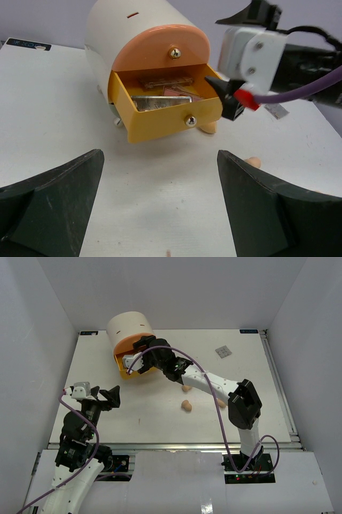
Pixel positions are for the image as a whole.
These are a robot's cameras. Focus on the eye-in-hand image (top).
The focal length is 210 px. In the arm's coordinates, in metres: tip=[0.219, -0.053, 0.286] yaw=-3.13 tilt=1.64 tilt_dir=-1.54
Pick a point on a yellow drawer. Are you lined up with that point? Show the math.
Yellow drawer: pixel (160, 124)
Going straight down, the gripper lands at: (116, 250)
Error right in the picture: about 0.032 m
Error up in the picture: about 0.166 m
Picture right, in the arm's axes = (cos(yaw), sin(yaw)) = (cos(-3.13), sin(-3.13)) = (-1.000, -0.012)
Picture up, in the arm's axes = (-sin(yaw), cos(yaw)) = (0.012, -1.000)
Move = error right * picture right + error up * picture up = 0.032 * (-1.000, -0.012) + 0.166 * (0.012, -1.000) = (-0.030, -0.166) m
New position = tip + move = (0.219, -0.053) + (-0.030, -0.166) = (0.189, -0.219) m
Length of the move = sqrt((-0.030)^2 + (-0.166)^2) = 0.169 m
Lined up (within 0.02 m)? 0.169 >= 0.02, so no
